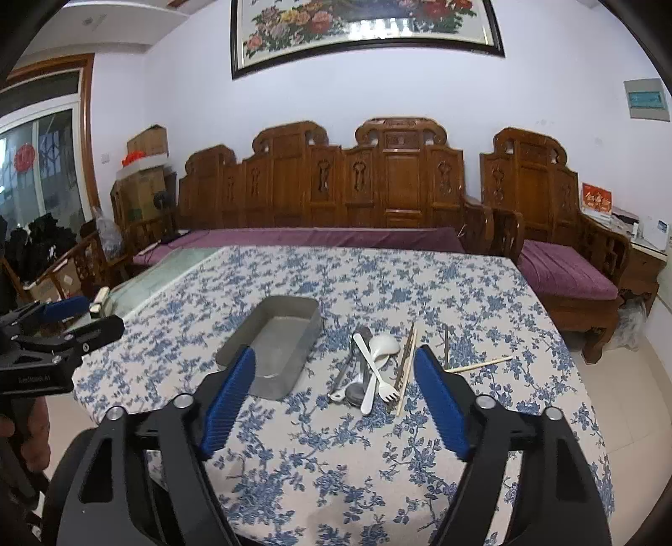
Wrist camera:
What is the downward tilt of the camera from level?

26 degrees.

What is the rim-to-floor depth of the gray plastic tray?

49 mm.

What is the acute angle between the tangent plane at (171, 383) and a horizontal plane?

0 degrees.

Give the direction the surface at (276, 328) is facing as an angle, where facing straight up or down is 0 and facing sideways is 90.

2 degrees.

